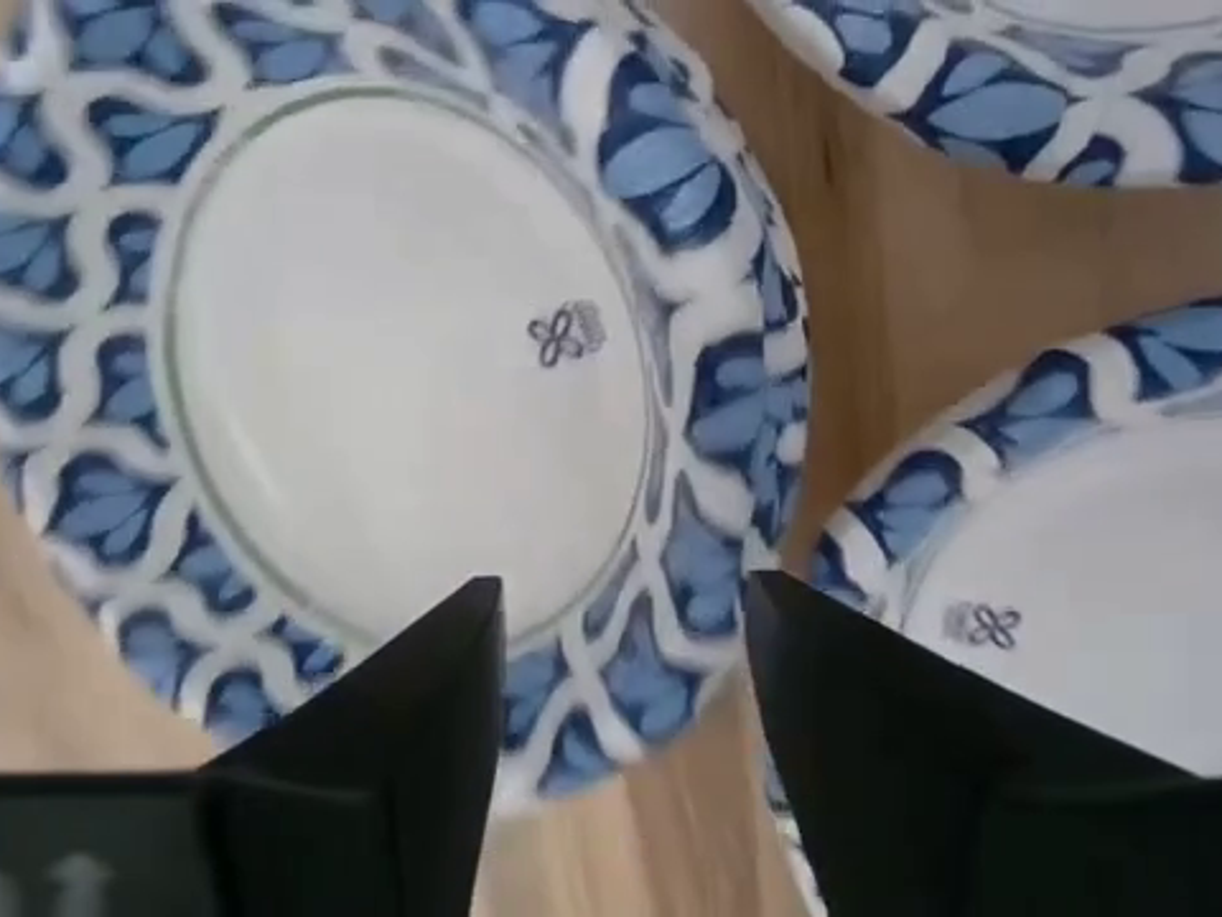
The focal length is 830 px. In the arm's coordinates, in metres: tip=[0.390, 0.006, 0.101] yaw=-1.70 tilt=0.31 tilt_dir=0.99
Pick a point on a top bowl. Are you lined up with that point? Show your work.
Top bowl: pixel (1106, 92)
Where the gripper would land: (703, 460)
Gap right in the picture ≈ 0.067 m
Gap up in the picture ≈ 0.073 m
Picture right, in the arm's axes = (cos(yaw), sin(yaw)) = (cos(-1.70), sin(-1.70)) = (-0.129, -0.992)
Picture up, in the arm's axes = (-sin(yaw), cos(yaw)) = (0.992, -0.129)
Move = gap right * picture right + gap up * picture up = 0.067 * (-0.129, -0.992) + 0.073 * (0.992, -0.129) = (0.064, -0.076) m
Target = tip + move = (0.390, 0.006) + (0.064, -0.076) = (0.454, -0.070) m
Distance to move = sqrt(0.064^2 + (-0.076)^2) = 0.099 m
Lined up (within 0.02 m)? 0.099 >= 0.02, so no
